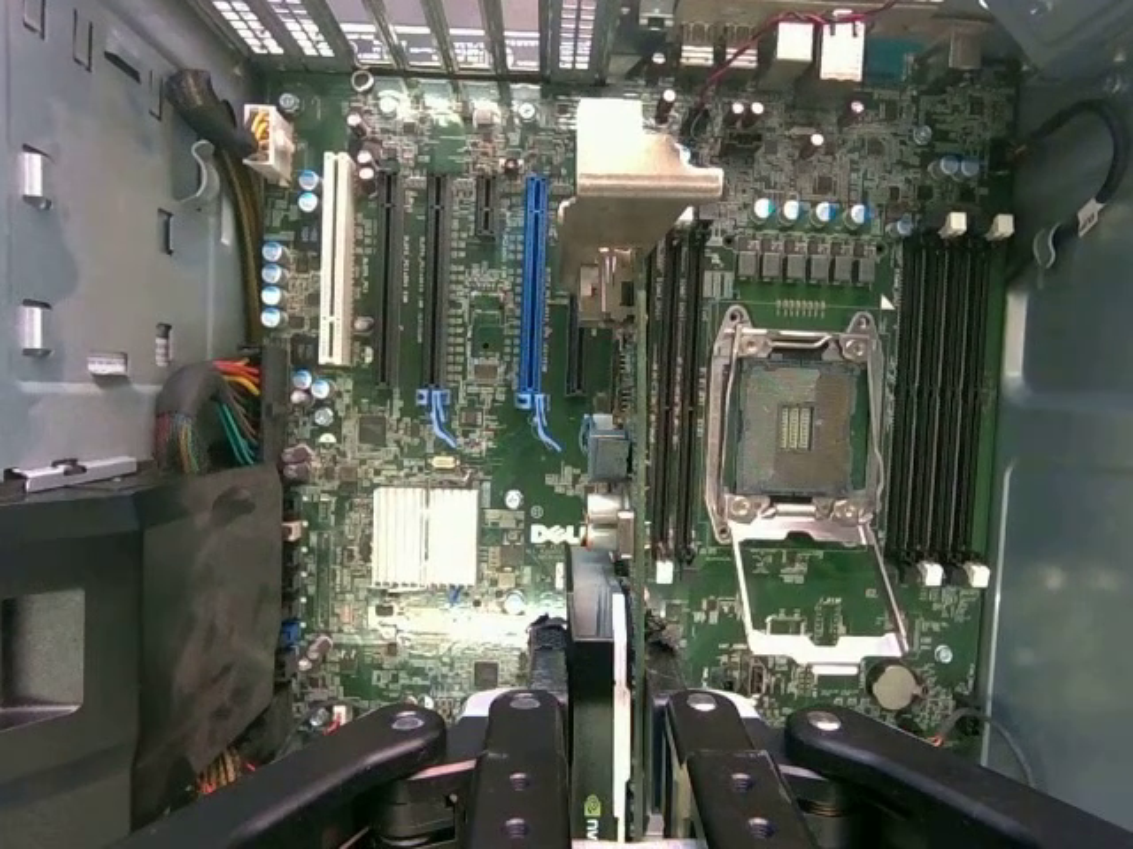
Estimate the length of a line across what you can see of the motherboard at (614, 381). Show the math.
True size ≈ 30.4 cm
Opposite edges: (294, 370), (994, 396)
Size in the image = √((994 - 294)² + (396 - 370)²) = 700 px
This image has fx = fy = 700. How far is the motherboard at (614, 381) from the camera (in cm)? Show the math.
Depth = focal length · true size / size in the image = 700 · 30.4 / 700 = 30.4 cm
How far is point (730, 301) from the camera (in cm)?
29.9
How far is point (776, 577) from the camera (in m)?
0.31
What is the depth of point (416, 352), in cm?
29.7
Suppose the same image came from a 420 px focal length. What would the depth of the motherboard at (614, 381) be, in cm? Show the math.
Depth = focal length · true size / size in the image = 420 · 30.4 / 700 = 18.2 cm
